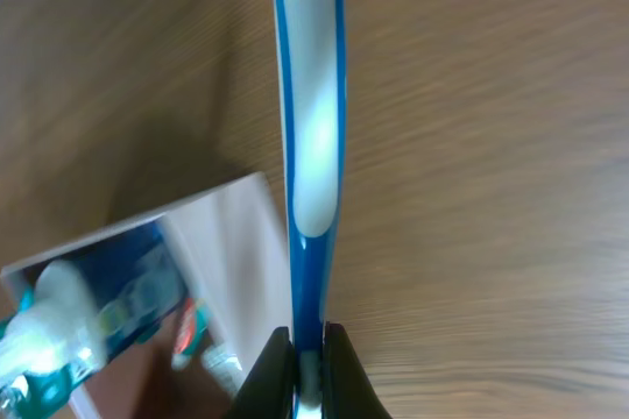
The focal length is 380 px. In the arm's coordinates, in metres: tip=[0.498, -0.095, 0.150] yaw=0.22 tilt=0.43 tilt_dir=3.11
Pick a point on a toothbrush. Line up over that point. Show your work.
Toothbrush: pixel (310, 40)
Spot straight below the gripper: (404, 190)
Offset right in the image ≈ 0.009 m (as if seen from straight overhead; perspective puts the point's pixel left of the landing spot)
Offset up in the image ≈ 0.070 m
Image right, in the arm's axes = (cos(yaw), sin(yaw)) = (cos(0.22), sin(0.22)) = (0.976, 0.218)
Image up, in the arm's axes = (-sin(yaw), cos(yaw)) = (-0.218, 0.976)
Move = offset right × image right + offset up × image up = 0.009 × (0.976, 0.218) + 0.070 × (-0.218, 0.976) = (-0.006, 0.070) m
Goal = tip + move = (0.498, -0.095) + (-0.006, 0.070) = (0.492, -0.025) m
Distance to move = √((-0.006)² + 0.070²) = 0.070 m
Lined up to begin with (within 0.02 m)? 0.070 ≥ 0.02, so no
